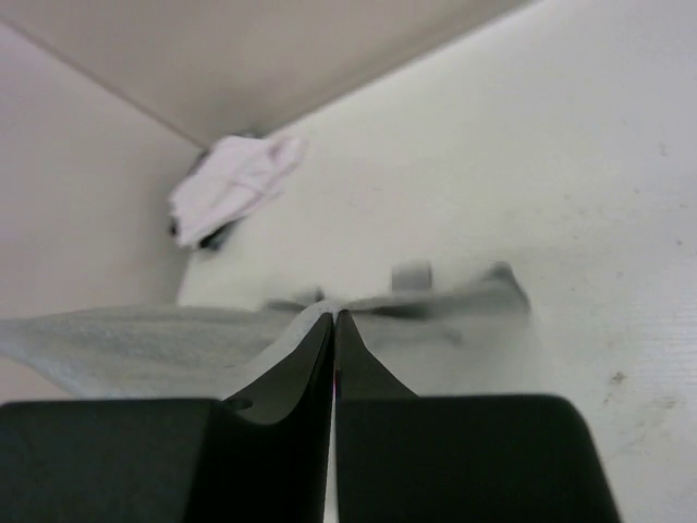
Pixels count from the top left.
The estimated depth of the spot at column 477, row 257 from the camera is 42 centimetres.
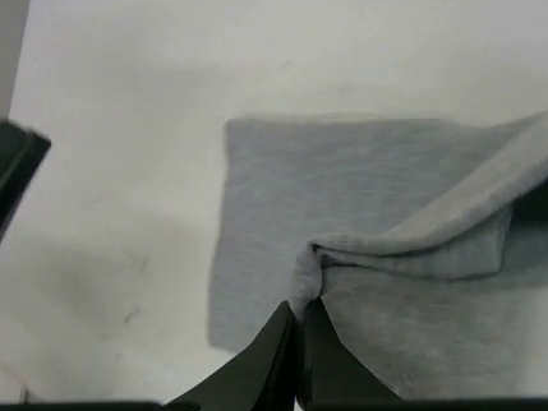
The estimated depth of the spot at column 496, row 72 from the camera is 27 centimetres.
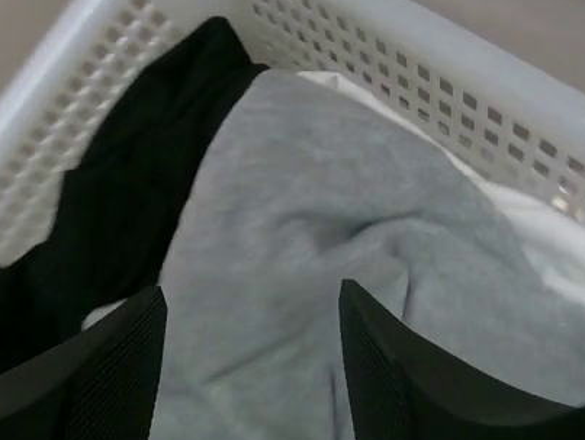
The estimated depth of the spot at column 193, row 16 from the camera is 30 centimetres.
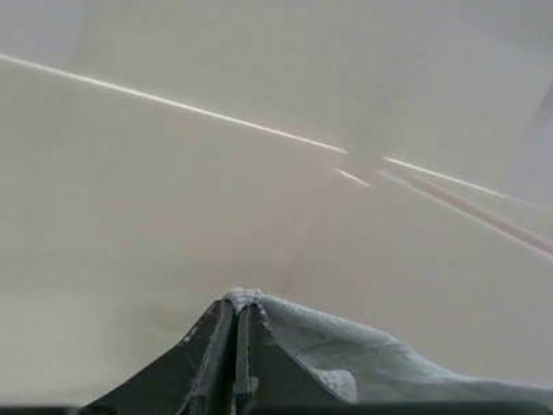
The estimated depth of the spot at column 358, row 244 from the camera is 100 centimetres.
